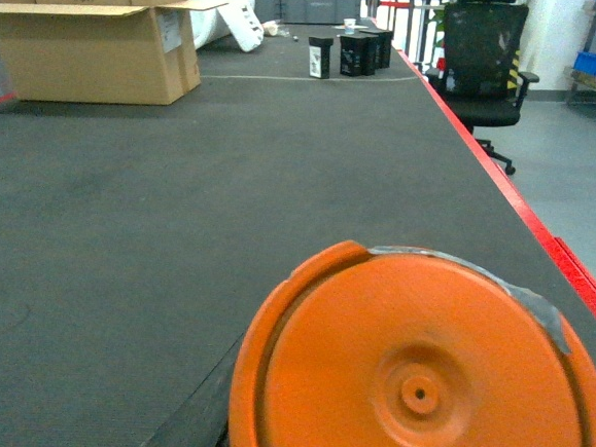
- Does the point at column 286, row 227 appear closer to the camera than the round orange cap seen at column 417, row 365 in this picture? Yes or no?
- No.
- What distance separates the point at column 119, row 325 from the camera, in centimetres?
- Roughly 45.8 cm.
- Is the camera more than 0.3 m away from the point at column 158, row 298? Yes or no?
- Yes.
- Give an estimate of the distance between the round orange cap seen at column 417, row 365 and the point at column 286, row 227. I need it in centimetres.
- Roughly 55.7 cm.
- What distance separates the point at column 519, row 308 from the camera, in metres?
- Roughly 0.069 m.
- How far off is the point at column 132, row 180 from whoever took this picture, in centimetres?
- Roughly 77.4 cm.
